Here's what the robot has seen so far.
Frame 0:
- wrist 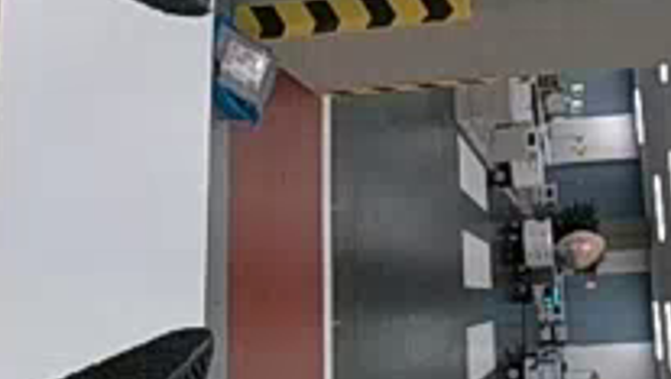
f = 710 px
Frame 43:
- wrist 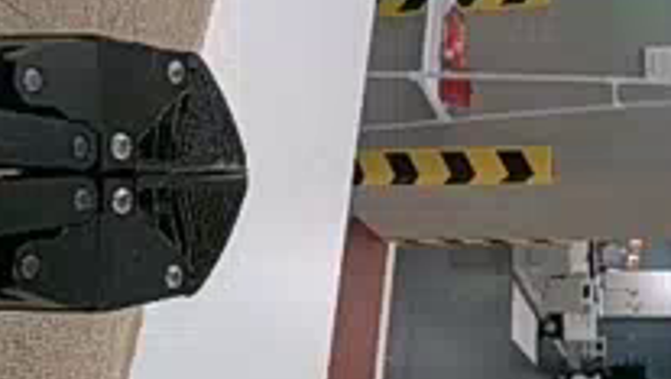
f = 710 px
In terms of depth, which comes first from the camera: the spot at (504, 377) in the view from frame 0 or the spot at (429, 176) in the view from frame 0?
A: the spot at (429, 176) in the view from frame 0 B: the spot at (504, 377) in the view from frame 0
A
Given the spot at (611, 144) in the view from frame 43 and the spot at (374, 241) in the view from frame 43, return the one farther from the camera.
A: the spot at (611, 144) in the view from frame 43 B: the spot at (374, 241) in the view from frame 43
B
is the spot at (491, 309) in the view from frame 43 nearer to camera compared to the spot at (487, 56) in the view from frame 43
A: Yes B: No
B
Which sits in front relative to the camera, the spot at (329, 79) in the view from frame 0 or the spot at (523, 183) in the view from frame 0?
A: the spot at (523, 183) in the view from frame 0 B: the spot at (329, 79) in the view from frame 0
B
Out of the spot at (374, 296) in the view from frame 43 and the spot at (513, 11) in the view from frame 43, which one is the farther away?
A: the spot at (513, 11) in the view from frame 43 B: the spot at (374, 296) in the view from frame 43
B
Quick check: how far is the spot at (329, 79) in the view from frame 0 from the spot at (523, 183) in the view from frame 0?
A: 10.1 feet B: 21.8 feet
B
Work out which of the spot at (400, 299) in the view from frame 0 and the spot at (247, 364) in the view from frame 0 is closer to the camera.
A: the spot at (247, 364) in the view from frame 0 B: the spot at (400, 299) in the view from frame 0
A
